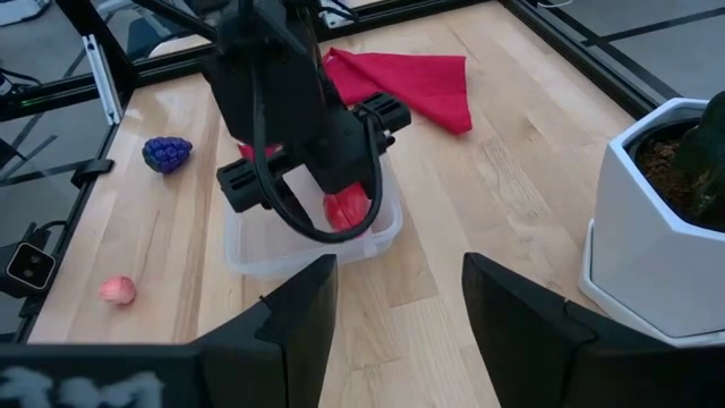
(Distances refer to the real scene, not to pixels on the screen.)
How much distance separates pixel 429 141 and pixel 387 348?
10.70 inches

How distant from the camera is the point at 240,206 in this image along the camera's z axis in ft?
0.966

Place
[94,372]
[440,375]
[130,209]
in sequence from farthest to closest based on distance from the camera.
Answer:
[130,209] > [440,375] > [94,372]

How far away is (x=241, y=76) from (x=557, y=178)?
0.354m

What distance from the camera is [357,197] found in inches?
14.62

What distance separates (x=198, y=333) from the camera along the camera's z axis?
0.348m

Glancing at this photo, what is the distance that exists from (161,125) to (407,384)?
55.6cm

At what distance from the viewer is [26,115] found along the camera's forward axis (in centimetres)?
69.5

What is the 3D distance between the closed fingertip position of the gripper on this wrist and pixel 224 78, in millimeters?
149

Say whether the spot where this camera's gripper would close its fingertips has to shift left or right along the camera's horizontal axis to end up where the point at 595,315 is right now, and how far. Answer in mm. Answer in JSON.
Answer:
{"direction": "right", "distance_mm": 32}

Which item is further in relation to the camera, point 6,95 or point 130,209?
point 6,95

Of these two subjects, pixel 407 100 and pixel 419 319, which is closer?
pixel 419 319

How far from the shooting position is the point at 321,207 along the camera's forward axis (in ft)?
1.396

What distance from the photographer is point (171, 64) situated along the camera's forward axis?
70.9 centimetres

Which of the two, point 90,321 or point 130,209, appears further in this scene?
point 130,209

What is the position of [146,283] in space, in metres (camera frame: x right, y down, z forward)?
(-0.239, 0.087, 0.395)

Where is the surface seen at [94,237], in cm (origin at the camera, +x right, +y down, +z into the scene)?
(-34.1, 4.1, 45.4)

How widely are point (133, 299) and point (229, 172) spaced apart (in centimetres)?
19.9

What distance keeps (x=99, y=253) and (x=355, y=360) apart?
0.345 m

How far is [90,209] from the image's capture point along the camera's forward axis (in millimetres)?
491

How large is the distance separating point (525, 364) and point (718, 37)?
114.37 inches

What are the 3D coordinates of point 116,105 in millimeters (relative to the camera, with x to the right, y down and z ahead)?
(-436, -173, 631)

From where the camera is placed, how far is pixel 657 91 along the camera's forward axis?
1.780 meters

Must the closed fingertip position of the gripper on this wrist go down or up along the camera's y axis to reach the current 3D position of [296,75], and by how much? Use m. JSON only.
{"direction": "up", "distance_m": 0.089}

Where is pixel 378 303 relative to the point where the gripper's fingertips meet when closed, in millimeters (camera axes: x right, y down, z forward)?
(3, 74, 233)

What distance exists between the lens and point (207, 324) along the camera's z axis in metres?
0.353

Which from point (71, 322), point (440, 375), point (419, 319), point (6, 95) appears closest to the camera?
point (440, 375)
